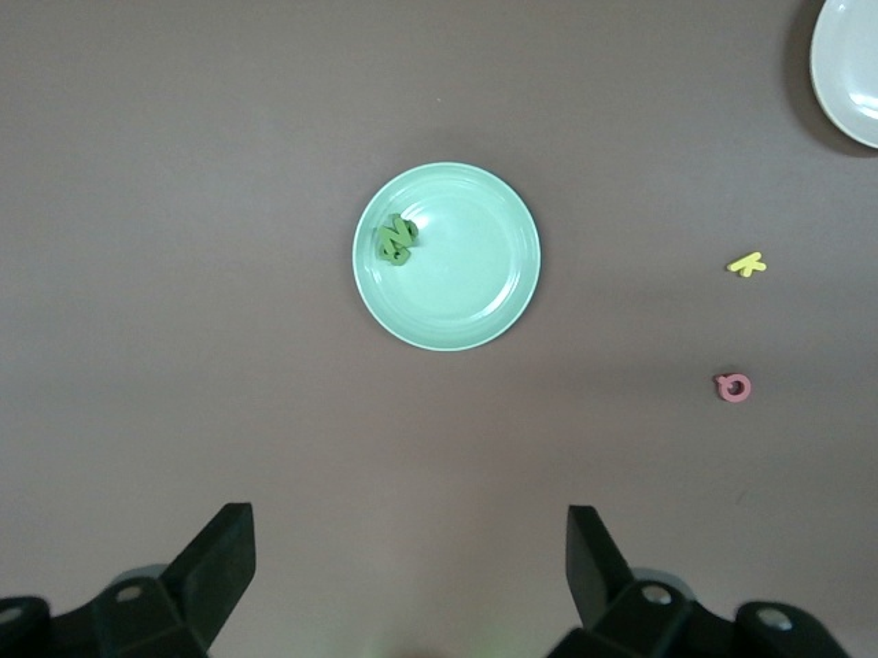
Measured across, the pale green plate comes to 199 mm.
